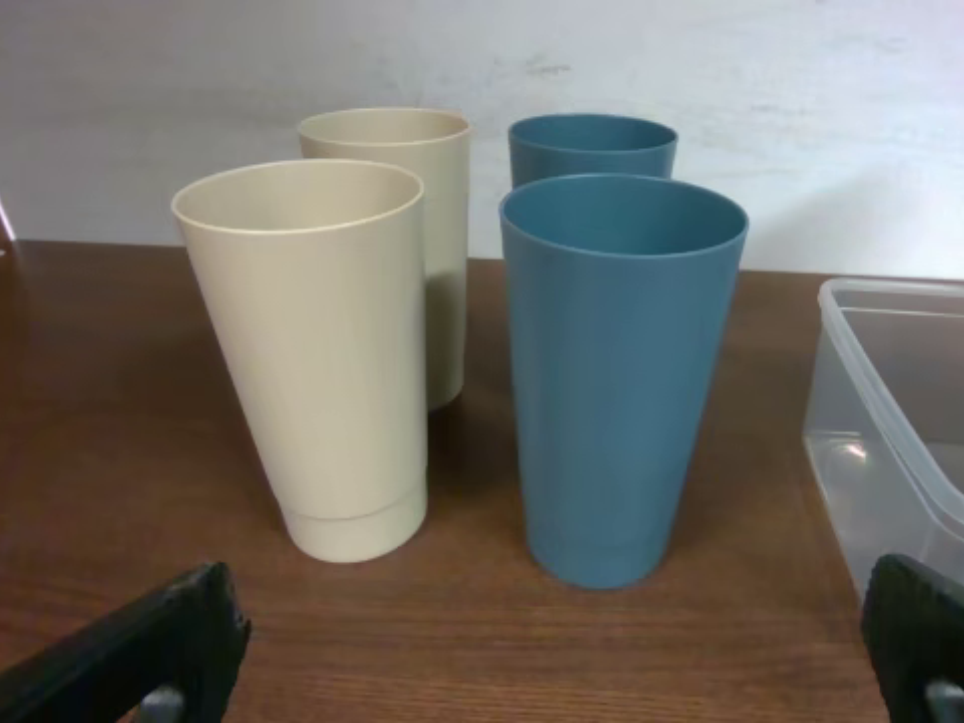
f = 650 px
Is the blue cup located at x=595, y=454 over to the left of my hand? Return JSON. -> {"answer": false}
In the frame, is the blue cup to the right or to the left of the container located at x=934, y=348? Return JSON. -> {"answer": "left"}
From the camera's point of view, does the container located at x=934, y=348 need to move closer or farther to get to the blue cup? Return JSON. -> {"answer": "closer"}
